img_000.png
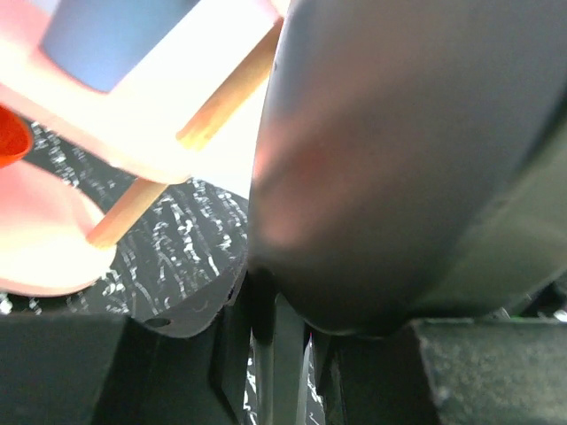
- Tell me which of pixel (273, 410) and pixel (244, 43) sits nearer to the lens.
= pixel (273, 410)
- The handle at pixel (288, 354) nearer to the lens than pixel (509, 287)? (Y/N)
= N
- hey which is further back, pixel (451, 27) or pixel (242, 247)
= pixel (242, 247)
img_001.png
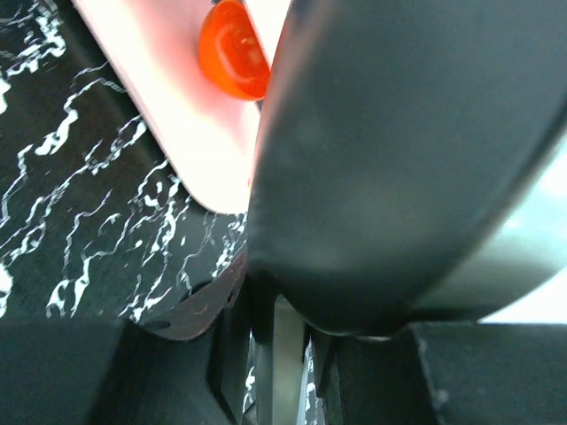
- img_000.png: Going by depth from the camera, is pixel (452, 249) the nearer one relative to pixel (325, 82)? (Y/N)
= Y
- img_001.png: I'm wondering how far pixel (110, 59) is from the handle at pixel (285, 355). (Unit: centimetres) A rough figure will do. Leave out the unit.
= 35
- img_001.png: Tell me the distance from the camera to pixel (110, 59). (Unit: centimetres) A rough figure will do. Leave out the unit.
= 33
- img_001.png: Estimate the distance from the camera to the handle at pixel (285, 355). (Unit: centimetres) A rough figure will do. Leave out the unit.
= 10
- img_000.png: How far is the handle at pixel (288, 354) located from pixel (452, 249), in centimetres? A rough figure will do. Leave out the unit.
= 6
